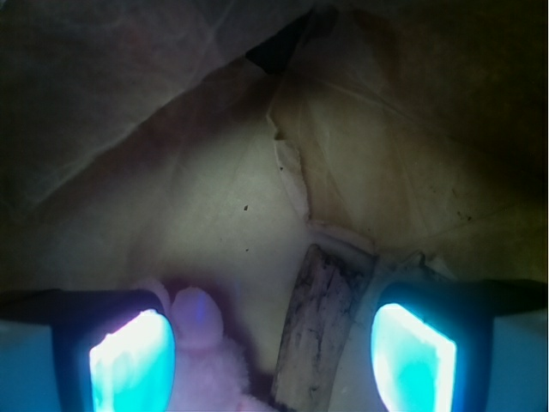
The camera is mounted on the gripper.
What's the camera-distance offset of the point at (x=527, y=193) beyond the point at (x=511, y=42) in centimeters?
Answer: Roughly 2.0 cm.
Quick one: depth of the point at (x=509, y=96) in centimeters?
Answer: Roughly 8.9 cm.
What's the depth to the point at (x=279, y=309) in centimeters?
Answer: Roughly 10.3 cm.
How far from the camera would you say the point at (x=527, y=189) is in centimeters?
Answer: Roughly 9.8 cm.
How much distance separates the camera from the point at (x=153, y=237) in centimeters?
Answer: Roughly 10.3 cm.
